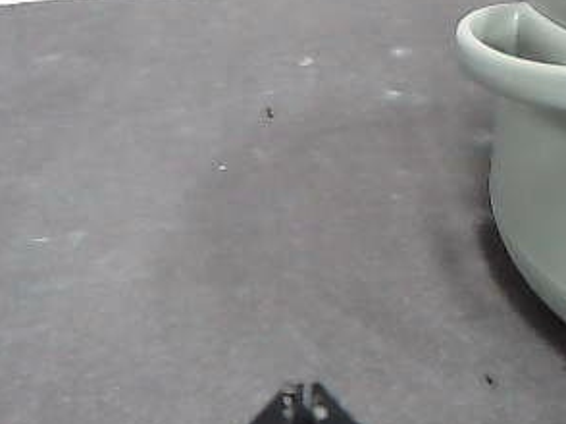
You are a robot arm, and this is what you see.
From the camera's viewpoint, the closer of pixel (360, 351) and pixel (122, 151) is pixel (360, 351).
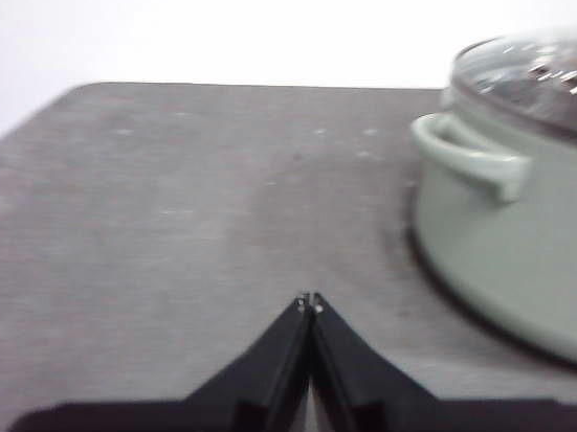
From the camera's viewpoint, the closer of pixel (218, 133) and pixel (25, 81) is pixel (218, 133).
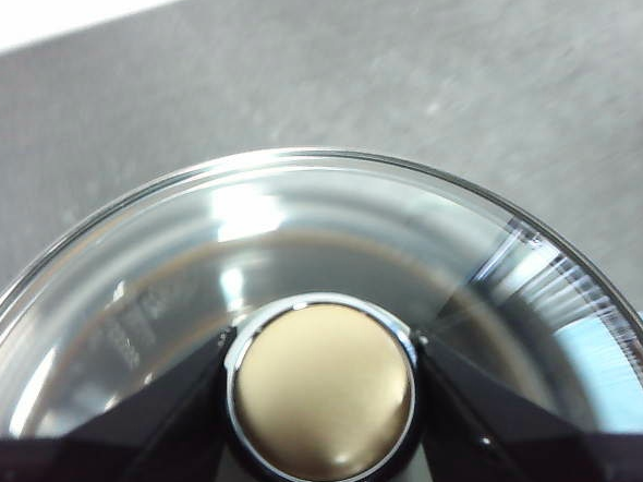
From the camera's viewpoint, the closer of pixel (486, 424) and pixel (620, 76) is pixel (486, 424).
